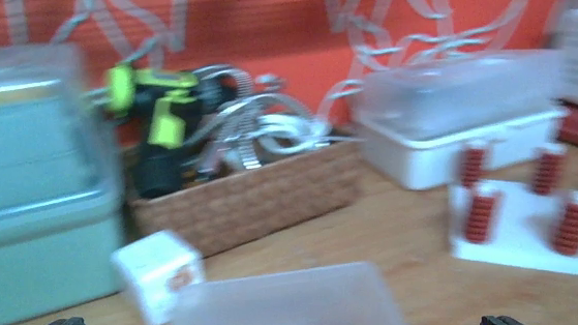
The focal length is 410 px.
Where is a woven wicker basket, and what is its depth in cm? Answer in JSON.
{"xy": [229, 211], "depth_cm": 41.7}
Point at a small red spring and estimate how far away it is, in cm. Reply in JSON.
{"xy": [553, 153], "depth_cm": 44.8}
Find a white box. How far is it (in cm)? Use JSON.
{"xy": [422, 165], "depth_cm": 50.7}
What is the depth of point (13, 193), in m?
0.306
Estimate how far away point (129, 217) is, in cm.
39.2
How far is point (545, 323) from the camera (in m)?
0.325
